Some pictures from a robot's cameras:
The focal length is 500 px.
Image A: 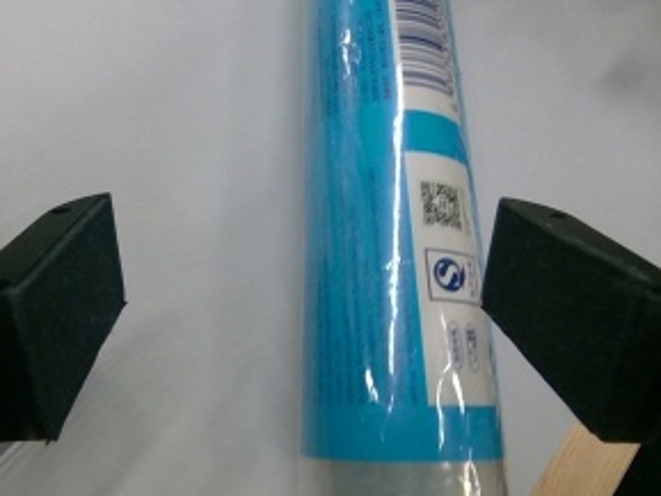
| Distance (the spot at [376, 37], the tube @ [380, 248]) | 3.0 inches. |
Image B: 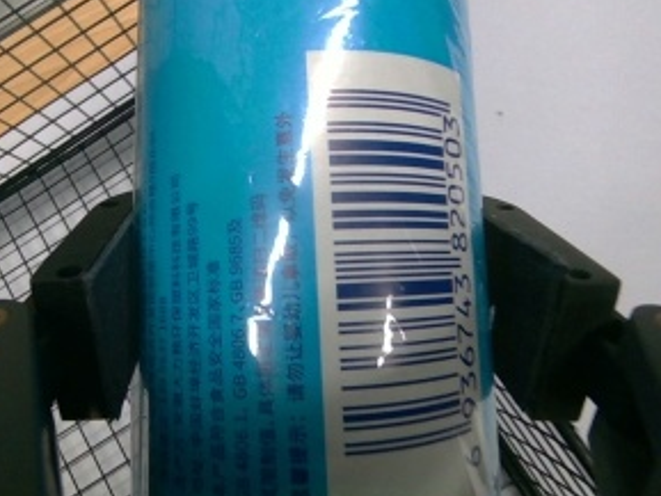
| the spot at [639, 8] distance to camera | 9.8 inches. |
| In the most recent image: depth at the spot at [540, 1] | 9.7 inches. |
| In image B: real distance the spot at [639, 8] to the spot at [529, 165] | 3.7 inches. |
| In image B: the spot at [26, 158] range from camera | 8.7 inches. |
